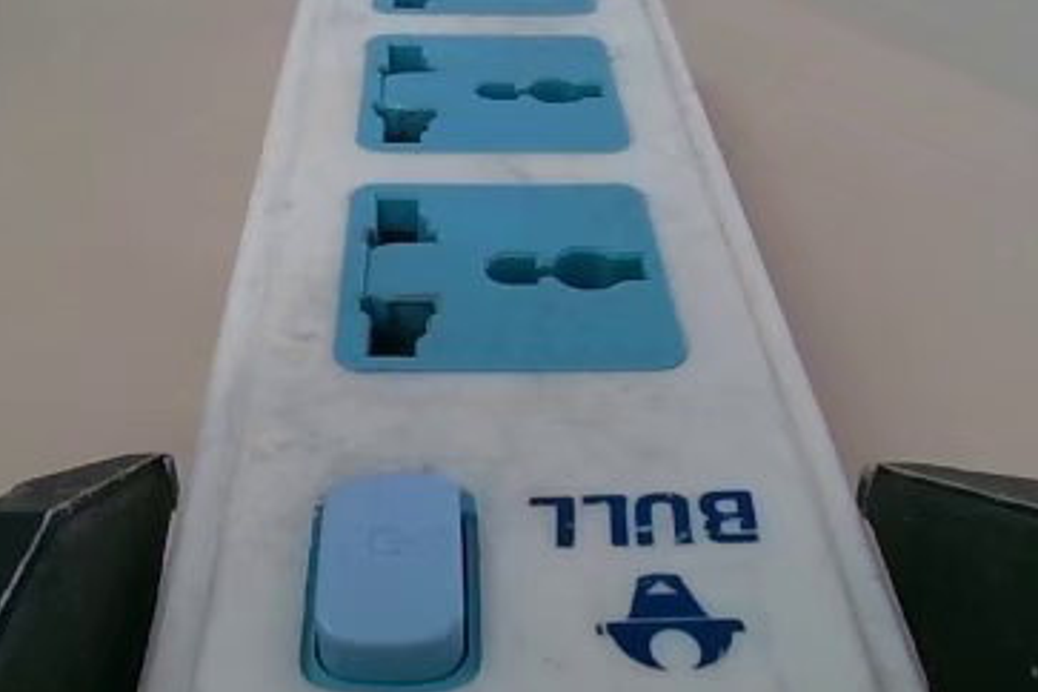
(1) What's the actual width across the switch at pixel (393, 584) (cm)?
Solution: Around 1.1cm, I'd say.
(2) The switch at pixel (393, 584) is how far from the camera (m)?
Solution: 0.077m from the camera.
